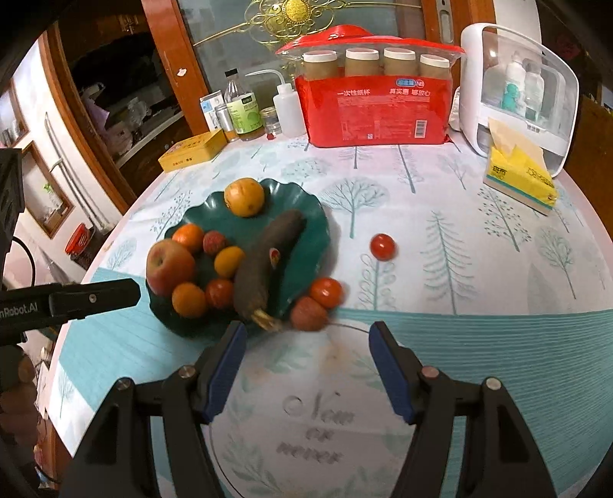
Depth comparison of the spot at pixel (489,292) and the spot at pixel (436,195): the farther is the spot at pixel (436,195).
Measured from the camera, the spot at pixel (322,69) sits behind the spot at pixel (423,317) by 80 millimeters.
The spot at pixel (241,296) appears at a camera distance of 200 millimeters.
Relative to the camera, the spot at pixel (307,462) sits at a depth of 138 millimeters.
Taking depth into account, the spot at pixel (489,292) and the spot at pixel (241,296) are 249 millimeters apart.
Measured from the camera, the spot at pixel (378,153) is 378 millimeters away.
